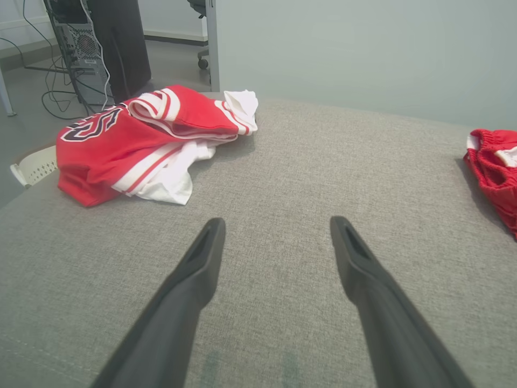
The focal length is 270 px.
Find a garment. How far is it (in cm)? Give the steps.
Position in the image: (130, 149)
Opposite edges: (56, 147), (219, 144)
Span in the image = sqrt((219 - 56)^2 + (147 - 144)^2) = 163 px
True span ≈ 15.5 cm
Distance = focal length * true span / span in the image = 270 * 15.5 / 163 = 25.7 cm
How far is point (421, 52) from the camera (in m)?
0.622
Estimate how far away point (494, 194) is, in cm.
23.5
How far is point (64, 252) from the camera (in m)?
0.200
